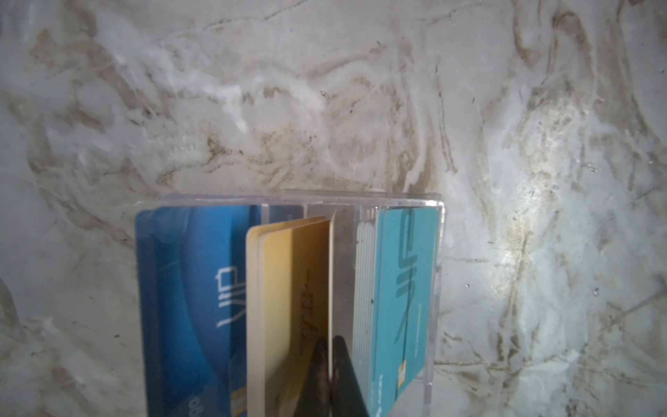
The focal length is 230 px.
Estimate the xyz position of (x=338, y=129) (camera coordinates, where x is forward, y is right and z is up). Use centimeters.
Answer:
(13.3, 0.5, 4.8)

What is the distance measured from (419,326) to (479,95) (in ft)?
0.389

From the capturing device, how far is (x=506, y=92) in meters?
0.124

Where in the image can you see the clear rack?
(437,288)

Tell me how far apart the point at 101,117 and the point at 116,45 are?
4.0cm

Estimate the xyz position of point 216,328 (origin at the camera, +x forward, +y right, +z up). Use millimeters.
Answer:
(86, -41, -37)

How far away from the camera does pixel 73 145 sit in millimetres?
147

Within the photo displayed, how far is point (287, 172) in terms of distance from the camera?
0.138 metres

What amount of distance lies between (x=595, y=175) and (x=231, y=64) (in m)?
0.206

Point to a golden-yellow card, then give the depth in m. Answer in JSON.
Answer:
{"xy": [296, 281], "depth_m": 0.086}

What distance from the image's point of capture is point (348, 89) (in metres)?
0.130

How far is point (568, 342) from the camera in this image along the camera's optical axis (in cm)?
13.5

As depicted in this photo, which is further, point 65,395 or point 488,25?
point 65,395

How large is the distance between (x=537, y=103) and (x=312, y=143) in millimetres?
121

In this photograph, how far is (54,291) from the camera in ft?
0.524

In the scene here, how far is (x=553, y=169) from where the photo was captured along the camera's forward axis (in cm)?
12.6

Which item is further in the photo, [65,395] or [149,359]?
[65,395]

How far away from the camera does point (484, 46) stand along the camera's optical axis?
122 mm

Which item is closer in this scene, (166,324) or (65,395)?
(166,324)
